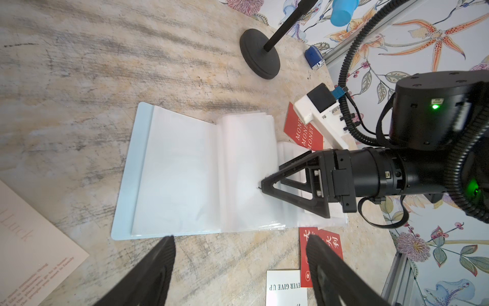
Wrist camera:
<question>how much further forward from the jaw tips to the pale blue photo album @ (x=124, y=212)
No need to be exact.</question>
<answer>Approx. 6 centimetres.</answer>
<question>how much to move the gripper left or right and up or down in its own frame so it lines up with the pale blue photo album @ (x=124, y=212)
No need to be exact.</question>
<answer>12 centimetres to the left, 4 centimetres down.</answer>
